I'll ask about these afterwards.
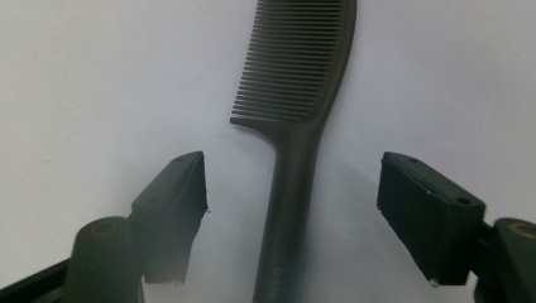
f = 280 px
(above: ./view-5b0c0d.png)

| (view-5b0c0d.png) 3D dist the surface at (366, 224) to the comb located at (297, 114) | 6.2 cm |
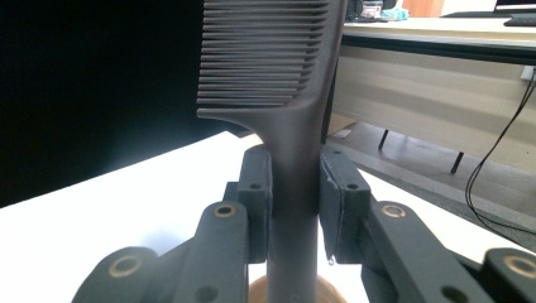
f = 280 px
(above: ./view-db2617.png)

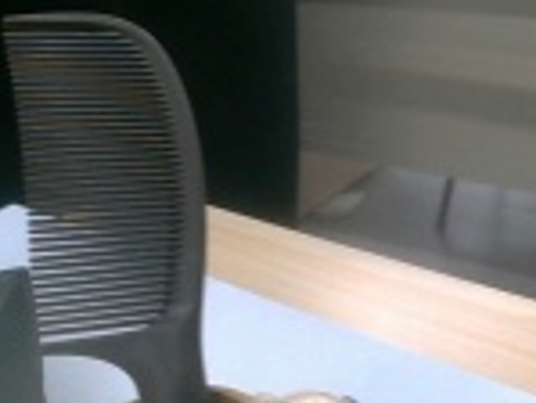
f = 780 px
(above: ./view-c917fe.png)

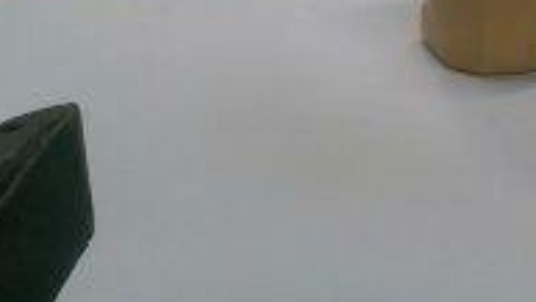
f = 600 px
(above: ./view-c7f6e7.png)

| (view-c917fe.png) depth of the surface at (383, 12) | 158.0 cm |
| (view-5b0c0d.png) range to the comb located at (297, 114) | 13.2 cm |
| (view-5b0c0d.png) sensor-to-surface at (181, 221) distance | 7.5 cm |
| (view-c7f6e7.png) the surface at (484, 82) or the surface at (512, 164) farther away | the surface at (484, 82) |
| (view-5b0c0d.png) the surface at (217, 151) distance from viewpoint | 14.5 cm |
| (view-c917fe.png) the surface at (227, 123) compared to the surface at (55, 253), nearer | the surface at (55, 253) |
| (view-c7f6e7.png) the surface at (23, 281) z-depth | 7.6 cm |
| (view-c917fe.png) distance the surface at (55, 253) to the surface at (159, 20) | 113.2 cm |
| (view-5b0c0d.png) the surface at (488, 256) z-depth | 6.2 cm |
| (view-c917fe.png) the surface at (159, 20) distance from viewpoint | 130.8 cm |
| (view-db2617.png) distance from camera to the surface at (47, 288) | 23.9 cm |
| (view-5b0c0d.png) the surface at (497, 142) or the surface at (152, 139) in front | the surface at (497, 142) |
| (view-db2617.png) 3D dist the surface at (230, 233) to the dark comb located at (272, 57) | 5.3 cm |
